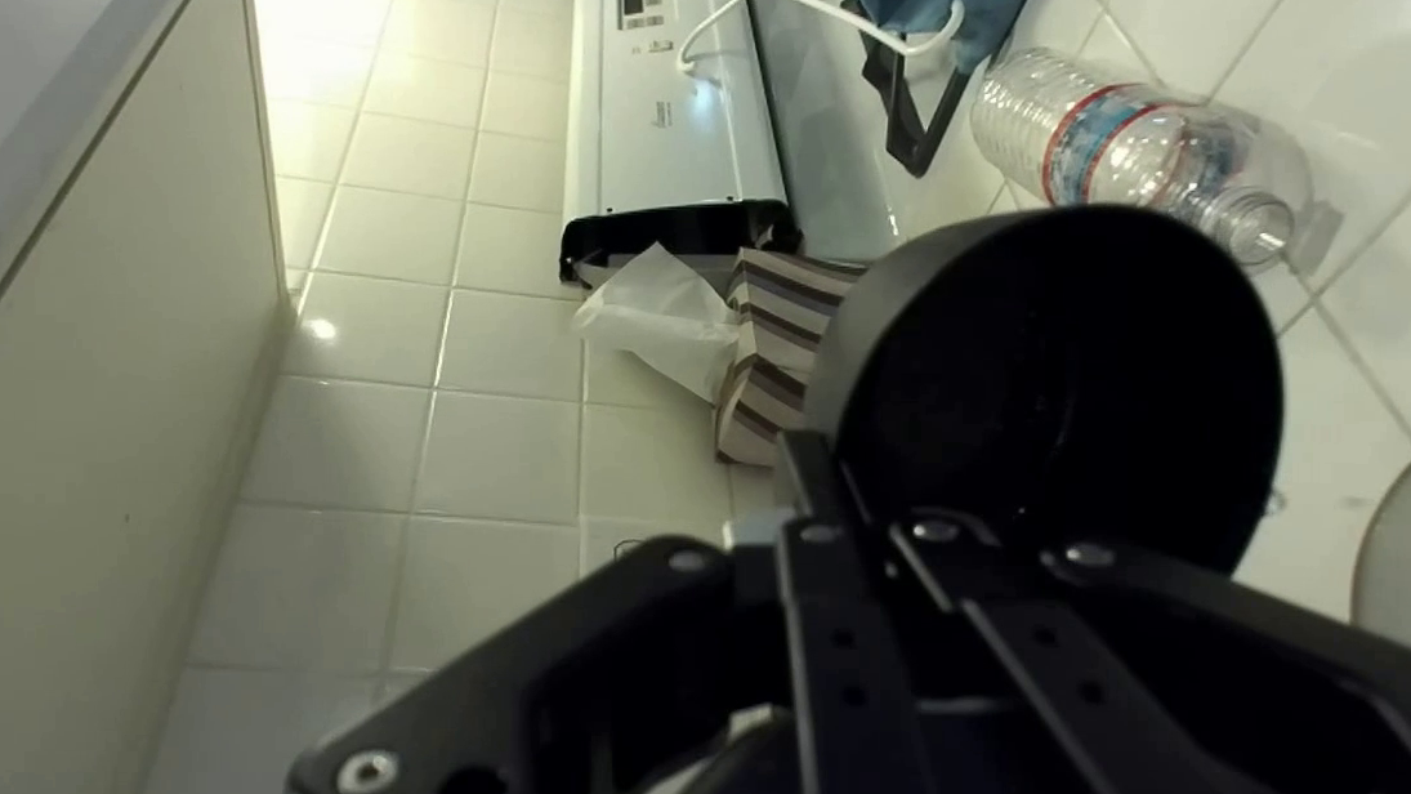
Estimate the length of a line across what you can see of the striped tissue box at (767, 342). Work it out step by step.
True size ≈ 15.4 cm
Edge pixels: (719, 457), (803, 258)
Size in pixels = √((803 − 719)² + (457 − 258)²) = 216 px
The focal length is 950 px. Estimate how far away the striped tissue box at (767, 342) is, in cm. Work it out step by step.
Depth = focal length × true size / size in pixels = 950 × 15.4 / 216 = 67.7 cm
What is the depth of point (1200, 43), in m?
0.428
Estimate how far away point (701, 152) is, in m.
0.744
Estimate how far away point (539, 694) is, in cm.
9.5
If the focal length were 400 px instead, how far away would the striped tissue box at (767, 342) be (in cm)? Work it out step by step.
Depth = focal length × true size / size in pixels = 400 × 15.4 / 216 = 28.5 cm
